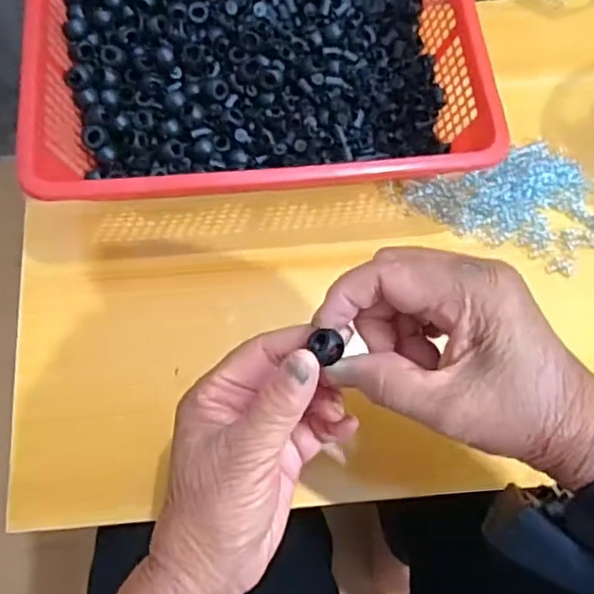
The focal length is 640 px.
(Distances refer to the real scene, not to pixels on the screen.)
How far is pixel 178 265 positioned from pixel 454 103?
0.220m

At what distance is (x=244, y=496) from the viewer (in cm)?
28.2

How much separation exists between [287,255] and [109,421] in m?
0.163

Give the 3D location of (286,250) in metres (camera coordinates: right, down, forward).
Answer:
(-0.008, -0.032, 0.445)

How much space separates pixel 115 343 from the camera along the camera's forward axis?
426 mm

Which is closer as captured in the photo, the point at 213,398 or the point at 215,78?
the point at 213,398

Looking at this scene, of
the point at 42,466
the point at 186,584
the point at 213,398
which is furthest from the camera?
the point at 42,466

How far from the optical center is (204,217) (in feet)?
1.480

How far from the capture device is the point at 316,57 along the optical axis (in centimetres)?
45.5

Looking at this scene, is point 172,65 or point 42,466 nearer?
point 42,466

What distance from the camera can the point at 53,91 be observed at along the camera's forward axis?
42.1cm

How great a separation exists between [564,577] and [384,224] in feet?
0.804

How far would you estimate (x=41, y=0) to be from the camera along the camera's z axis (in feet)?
1.366

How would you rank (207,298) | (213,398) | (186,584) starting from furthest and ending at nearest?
(207,298) → (213,398) → (186,584)

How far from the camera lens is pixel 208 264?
0.447m

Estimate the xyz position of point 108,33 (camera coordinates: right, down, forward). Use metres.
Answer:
(-0.137, -0.191, 0.458)

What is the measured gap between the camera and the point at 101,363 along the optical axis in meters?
0.420

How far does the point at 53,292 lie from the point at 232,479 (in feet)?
0.717

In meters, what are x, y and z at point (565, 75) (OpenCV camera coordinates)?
(0.208, -0.173, 0.504)

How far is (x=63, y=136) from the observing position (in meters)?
0.421

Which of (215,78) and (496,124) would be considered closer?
(496,124)

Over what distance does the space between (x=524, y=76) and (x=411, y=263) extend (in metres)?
0.307

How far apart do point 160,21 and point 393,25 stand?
0.560 ft
